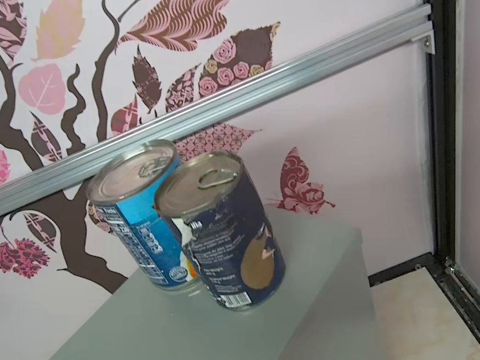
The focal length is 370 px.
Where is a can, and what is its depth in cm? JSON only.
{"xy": [209, 204], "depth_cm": 25.6}
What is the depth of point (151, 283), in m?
0.39
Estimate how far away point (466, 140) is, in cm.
56.5
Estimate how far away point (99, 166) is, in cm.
51.9
